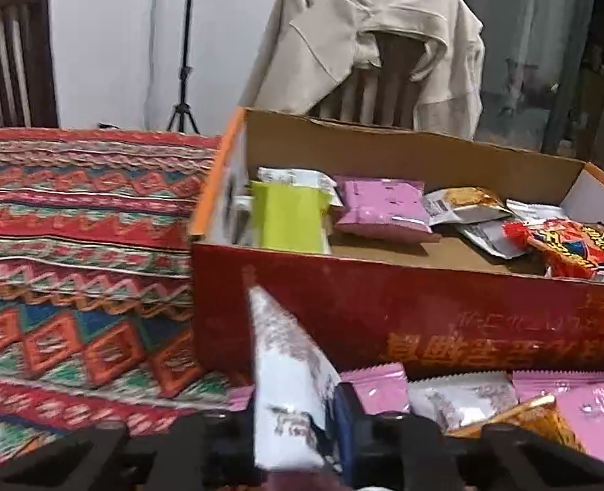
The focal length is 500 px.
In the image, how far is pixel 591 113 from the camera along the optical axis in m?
3.063

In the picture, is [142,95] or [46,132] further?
[142,95]

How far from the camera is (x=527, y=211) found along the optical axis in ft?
1.352

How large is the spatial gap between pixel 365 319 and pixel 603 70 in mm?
3719

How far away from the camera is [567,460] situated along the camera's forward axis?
0.244 feet

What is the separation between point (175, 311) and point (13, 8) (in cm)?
82.9

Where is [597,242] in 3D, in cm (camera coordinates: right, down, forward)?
(22.8, -0.5, 33.5)

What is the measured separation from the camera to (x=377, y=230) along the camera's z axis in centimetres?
34.6

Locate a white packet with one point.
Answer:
(288, 393)

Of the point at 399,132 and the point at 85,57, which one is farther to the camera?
the point at 85,57

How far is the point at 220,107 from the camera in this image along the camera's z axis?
1686 millimetres

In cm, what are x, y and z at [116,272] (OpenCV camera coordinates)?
(-11.2, 1.5, 28.4)

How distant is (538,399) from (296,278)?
11.4 centimetres

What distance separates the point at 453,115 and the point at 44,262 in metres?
1.041

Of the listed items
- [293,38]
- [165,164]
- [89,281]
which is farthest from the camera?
[293,38]

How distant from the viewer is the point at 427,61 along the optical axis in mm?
1077

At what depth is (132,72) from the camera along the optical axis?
142.2cm

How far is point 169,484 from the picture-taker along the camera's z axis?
0.234 feet
